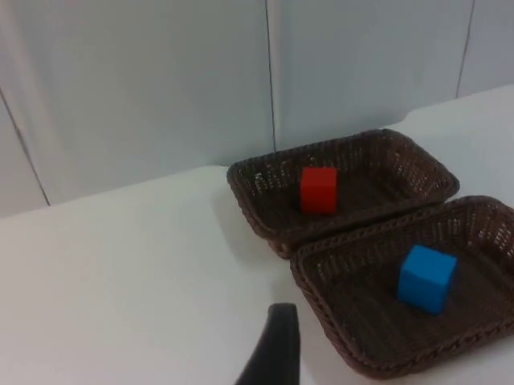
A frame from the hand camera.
1. Knock the red cube near (320,188) into the blue cube near (425,278): which way does the blue cube near (425,278) go on camera, right or left?
right
2. If a scanner moves across this frame left to right, which of the blue cube near (425,278) or the red cube near (320,188) gets scanned earlier?
the red cube
